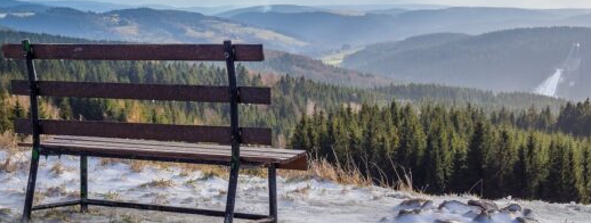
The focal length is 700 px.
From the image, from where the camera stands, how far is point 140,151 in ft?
19.1

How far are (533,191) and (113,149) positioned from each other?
6173cm

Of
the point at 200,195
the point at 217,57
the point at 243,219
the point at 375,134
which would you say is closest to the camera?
the point at 217,57

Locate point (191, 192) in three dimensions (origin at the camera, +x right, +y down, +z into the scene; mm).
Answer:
(-1248, 975, 8296)

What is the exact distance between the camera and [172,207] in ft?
21.4

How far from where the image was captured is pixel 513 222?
22.0ft

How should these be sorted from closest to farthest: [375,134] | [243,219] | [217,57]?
1. [217,57]
2. [243,219]
3. [375,134]

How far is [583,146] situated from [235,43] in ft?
253

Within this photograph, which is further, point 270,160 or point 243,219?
point 243,219

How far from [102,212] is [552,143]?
66306 mm

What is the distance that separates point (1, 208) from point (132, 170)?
297cm

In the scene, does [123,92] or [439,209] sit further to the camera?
[439,209]

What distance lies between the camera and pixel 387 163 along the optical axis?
213 feet

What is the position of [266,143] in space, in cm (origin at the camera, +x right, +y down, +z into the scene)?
(-23, 25, 538)

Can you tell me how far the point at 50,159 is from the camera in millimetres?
9930

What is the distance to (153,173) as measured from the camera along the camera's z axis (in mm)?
9478

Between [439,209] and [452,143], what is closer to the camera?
[439,209]

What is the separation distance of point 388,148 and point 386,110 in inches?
668

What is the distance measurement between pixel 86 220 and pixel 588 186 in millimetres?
63742

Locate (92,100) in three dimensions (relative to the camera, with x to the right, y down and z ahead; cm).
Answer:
(-2319, -124, 7928)

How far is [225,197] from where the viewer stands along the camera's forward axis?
8087mm

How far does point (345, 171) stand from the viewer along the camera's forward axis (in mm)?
10833

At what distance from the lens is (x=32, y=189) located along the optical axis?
6.20 meters
